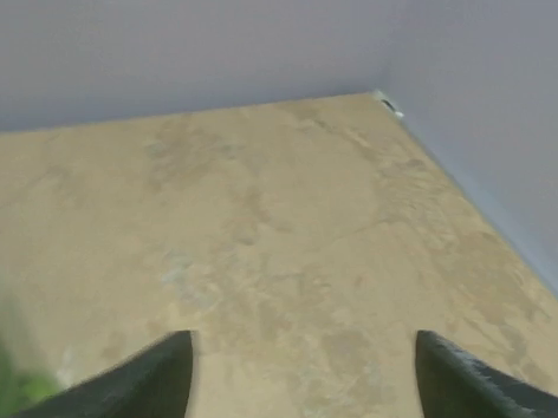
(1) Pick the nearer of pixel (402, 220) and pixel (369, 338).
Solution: pixel (369, 338)
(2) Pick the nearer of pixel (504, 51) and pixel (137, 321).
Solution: pixel (137, 321)
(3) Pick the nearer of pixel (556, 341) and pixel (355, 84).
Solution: pixel (556, 341)
